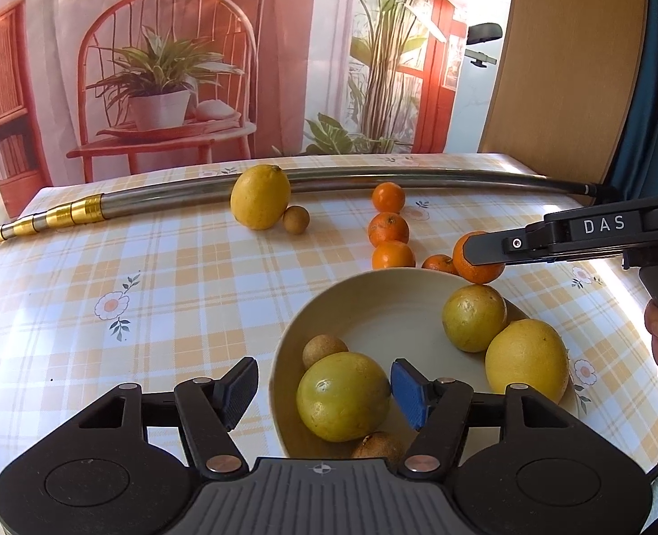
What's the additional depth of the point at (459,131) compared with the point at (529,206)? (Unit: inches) 23 inches.
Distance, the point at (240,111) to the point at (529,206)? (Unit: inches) 24 inches.
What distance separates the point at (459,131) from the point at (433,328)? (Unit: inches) 39 inches.
